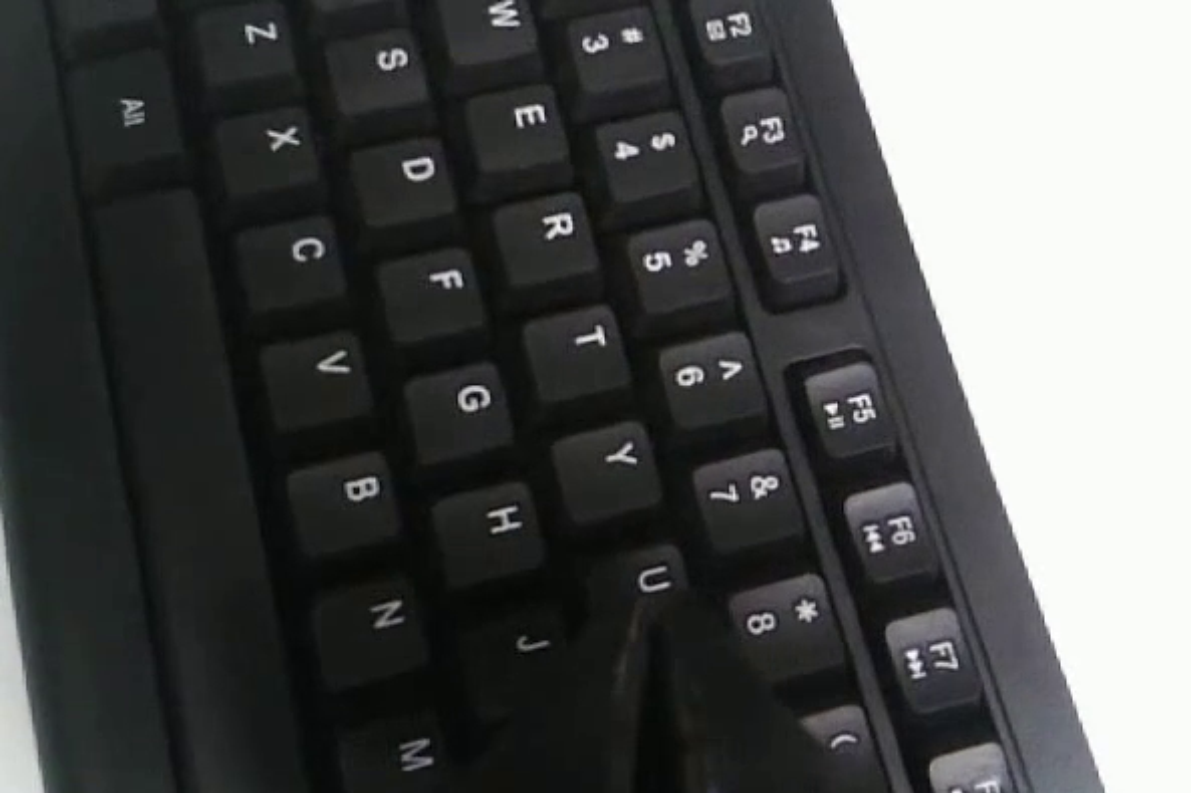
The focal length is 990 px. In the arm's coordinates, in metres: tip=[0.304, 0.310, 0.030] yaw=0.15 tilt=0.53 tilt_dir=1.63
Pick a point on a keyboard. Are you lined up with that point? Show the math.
Keyboard: pixel (511, 320)
Going straight down, the gripper lands at: (640, 701)
Offset right in the picture ≈ -0.021 m
Offset up in the picture ≈ 0.058 m
Picture right, in the arm's axes = (cos(yaw), sin(yaw)) = (cos(0.15), sin(0.15)) = (0.989, 0.149)
Picture up, in the arm's axes = (-sin(yaw), cos(yaw)) = (-0.149, 0.989)
Move = offset right × picture right + offset up × picture up = -0.021 × (0.989, 0.149) + 0.058 × (-0.149, 0.989) = (-0.029, 0.054) m
Goal = tip + move = (0.304, 0.310) + (-0.029, 0.054) = (0.275, 0.364) m
Length of the move = √((-0.029)² + 0.054²) = 0.061 m
Lined up (within 0.02 m)? 0.061 ≥ 0.02, so no
